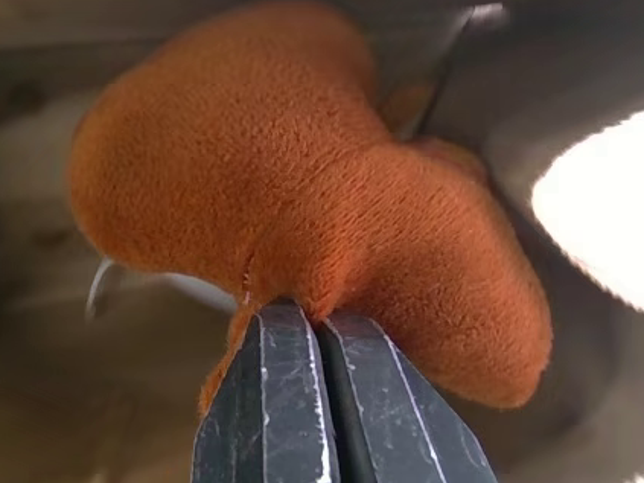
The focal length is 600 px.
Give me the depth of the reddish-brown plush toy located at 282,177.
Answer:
Estimated at 9.8 centimeters.
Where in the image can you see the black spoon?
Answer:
I'd need a view that shows the black spoon, and this one doesn't.
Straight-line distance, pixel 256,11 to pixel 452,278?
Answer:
Close to 6.3 centimeters.
